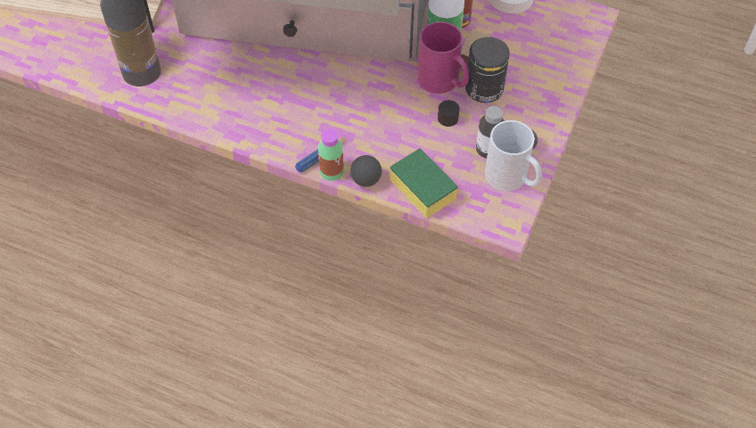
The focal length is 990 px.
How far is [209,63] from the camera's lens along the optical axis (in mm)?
1946

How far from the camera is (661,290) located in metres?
2.465

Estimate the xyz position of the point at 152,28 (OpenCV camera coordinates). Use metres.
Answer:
(-0.452, -0.372, 1.985)

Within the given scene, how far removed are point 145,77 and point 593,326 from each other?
1.222 metres

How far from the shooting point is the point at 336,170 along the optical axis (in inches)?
69.58

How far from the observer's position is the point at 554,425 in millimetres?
2268

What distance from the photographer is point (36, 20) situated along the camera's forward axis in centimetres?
201.0

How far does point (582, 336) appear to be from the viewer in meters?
2.394

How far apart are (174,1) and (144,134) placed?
0.877 meters

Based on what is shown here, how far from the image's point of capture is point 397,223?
257.4 centimetres

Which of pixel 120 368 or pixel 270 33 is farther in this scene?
pixel 120 368

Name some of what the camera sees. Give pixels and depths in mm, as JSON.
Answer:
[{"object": "sponge", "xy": [423, 183], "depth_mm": 1738}, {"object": "cap", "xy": [448, 113], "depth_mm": 1838}]

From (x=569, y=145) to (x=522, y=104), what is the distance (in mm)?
864

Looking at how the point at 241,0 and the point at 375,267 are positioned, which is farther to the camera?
the point at 375,267

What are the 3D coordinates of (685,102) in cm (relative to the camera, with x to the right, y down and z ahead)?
(87.1, -31.5, 280.1)

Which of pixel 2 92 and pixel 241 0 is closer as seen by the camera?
pixel 241 0

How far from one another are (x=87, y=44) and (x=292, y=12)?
1.417ft

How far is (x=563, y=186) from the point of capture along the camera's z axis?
8.660 ft
